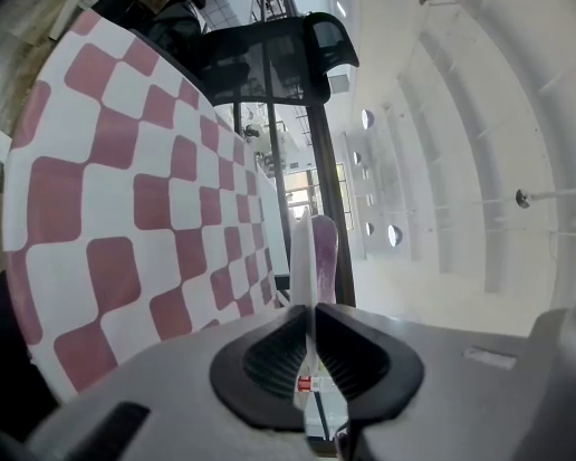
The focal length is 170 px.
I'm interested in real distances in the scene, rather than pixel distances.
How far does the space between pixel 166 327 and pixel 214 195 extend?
0.948 feet

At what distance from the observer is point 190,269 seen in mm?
291

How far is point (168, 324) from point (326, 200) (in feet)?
2.00

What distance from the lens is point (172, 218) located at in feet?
0.88

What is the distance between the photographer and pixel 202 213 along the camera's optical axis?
1.122 feet

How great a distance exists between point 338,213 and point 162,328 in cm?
62.0

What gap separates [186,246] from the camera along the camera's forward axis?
0.960 ft

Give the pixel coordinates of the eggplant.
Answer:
[326,259]

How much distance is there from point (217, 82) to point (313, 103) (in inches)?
14.84

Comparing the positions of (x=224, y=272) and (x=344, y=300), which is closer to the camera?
(x=224, y=272)

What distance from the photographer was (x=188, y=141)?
1.006ft

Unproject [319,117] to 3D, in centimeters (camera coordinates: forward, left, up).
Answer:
(60.8, -12.4, 46.6)

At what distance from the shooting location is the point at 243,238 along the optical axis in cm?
49.0

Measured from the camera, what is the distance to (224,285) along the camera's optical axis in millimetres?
378

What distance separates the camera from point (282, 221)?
724mm

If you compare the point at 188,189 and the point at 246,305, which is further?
the point at 246,305

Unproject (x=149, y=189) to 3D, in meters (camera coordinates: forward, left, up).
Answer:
(0.226, 0.221, 0.064)

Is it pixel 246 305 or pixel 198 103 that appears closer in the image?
pixel 198 103
